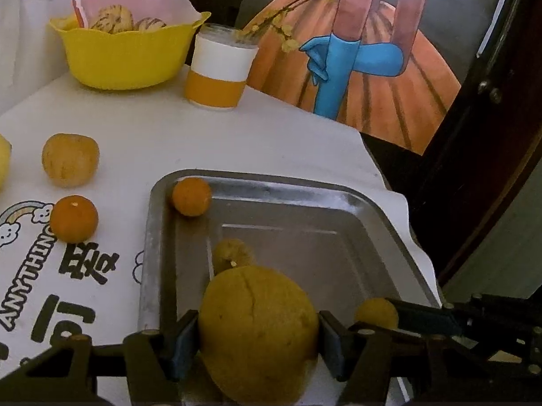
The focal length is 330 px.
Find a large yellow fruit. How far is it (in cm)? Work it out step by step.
Position in the image: (259, 323)
Endpoints: (199, 335), (317, 335)
Span in the image = 317 - 199 = 118 px
Real span ≈ 4.8 cm
Depth = focal length × real span / span in the image = 330 × 4.8 / 118 = 13.4 cm
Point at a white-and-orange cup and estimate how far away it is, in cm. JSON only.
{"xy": [222, 61], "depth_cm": 36.1}
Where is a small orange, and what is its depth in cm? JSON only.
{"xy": [73, 217], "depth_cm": 18.3}
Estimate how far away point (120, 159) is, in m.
0.275
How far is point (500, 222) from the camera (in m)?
0.668
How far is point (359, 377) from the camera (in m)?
0.074
